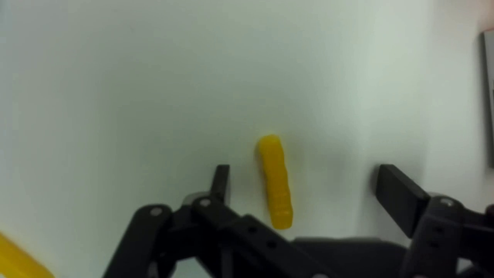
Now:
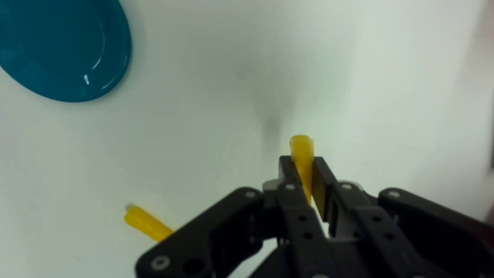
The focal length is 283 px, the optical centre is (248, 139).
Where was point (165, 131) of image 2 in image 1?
[33, 112]
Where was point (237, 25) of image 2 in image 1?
out of view
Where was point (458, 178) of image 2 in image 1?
[454, 184]
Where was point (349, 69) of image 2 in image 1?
[280, 19]
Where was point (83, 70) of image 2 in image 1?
out of view
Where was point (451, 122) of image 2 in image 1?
[431, 97]
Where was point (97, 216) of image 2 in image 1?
out of view
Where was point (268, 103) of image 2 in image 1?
[174, 70]
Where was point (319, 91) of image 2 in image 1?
[243, 52]
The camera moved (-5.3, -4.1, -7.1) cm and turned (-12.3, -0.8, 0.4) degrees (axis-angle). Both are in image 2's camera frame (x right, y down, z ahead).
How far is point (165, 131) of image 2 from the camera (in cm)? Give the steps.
In image 1: (33, 112)
Lens distortion: small
Corrected for the turn = (33, 112) rotated by (12.3, 0.8, -0.4) degrees = (29, 51)
Parallax in x = 29 − 165 = -136 px
Pixels from centre = 29 − 248 = -219 px
Depth = (focal length × move right − pixels from centre × move ahead) / parallax = (283 × (-5.3) − (-219) × (-7.1)) / (-136) = (-1499.9 − 1554.9) / (-136) = -3054.8 / (-136) = 22.5 cm
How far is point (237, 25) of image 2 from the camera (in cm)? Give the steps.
In image 1: out of view, so can't triangulate
Depth by eye ≈ 19.0 cm
